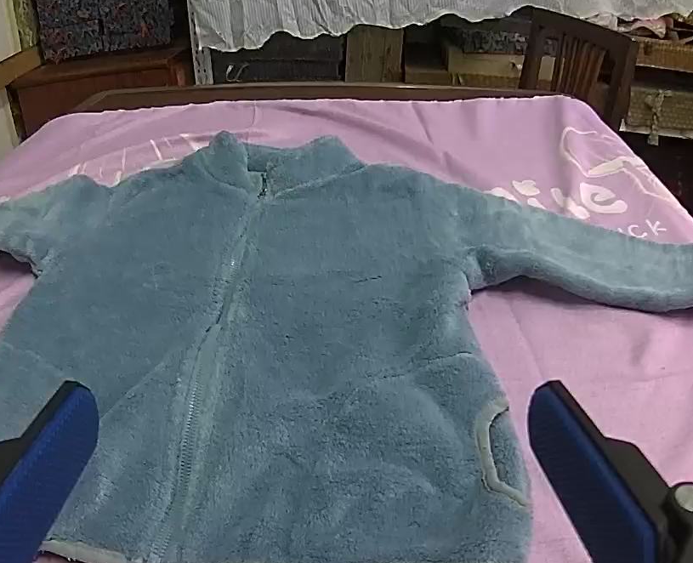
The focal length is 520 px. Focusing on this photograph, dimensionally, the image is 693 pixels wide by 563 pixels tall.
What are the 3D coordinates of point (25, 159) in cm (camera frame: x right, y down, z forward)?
(-45.0, -16.6, 62.0)

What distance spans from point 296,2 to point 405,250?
1.060 meters

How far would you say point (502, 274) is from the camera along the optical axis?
0.386 meters

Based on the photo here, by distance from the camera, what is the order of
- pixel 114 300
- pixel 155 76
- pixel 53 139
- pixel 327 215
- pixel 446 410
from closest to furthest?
pixel 446 410 → pixel 114 300 → pixel 327 215 → pixel 53 139 → pixel 155 76

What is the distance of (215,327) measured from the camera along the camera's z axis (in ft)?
1.116

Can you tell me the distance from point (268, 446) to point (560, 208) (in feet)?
1.283

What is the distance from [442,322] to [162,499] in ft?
0.657

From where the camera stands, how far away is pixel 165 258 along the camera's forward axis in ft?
1.352

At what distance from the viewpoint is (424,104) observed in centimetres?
75.4

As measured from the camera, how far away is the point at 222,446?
26.3 centimetres

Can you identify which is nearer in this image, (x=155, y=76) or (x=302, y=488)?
(x=302, y=488)

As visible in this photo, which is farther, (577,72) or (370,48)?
(370,48)

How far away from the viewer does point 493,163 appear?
0.582m

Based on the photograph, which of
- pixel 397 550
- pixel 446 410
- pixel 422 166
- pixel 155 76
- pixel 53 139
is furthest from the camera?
pixel 155 76

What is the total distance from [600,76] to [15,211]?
114.0cm

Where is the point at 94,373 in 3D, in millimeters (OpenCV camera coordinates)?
(-161, 62, 305)

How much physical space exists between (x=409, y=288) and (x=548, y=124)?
1.493ft

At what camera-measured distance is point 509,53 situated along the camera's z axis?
1307 mm

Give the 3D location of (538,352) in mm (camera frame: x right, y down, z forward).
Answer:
(133, 50, 342)

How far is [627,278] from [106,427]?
395mm

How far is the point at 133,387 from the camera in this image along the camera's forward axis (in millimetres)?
293

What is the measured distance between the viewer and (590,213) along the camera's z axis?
0.497 metres
